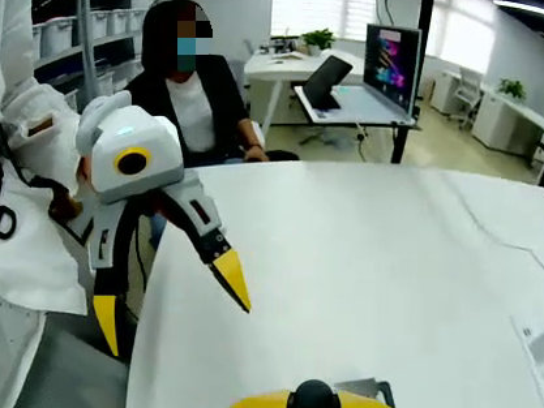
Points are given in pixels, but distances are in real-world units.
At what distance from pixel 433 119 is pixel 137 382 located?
13.773 feet

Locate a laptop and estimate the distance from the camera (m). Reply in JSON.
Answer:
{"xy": [325, 80], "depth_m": 0.675}

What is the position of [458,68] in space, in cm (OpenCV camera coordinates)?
(285.8, -241.6, 339.4)

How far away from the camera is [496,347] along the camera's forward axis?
0.26 metres

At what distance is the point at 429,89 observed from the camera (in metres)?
3.76

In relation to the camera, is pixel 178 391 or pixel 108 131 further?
pixel 178 391

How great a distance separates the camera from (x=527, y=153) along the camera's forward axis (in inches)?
103.27

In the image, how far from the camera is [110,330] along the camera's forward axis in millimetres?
162

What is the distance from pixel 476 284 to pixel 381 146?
81.10 inches

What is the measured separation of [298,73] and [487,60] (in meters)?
3.96

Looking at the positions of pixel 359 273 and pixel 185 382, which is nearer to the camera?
pixel 185 382

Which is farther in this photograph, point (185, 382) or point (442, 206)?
point (442, 206)

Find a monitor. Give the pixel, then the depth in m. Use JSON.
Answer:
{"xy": [392, 59], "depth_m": 0.616}

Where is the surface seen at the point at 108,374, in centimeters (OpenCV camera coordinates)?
(-21.2, 19.5, 25.3)

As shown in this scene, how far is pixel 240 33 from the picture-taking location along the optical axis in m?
3.38

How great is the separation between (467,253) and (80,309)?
0.58 metres

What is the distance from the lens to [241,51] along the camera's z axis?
11.580 feet

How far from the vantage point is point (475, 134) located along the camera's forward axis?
292.1 centimetres

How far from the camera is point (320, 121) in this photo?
23.48 inches
